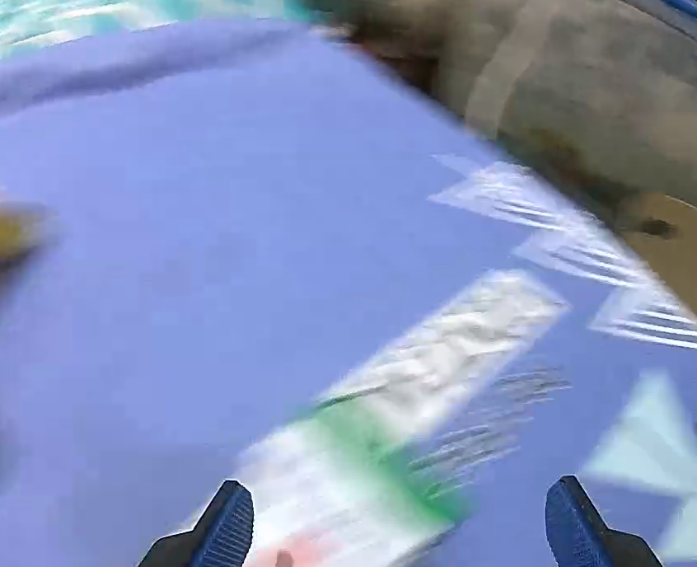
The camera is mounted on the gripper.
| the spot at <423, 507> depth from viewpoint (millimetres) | 165 |
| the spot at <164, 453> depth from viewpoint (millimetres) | 170 |
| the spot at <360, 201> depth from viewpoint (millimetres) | 293 |
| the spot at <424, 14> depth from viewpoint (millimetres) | 545 |
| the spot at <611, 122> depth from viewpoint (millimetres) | 469 |
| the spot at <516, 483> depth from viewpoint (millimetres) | 183 |
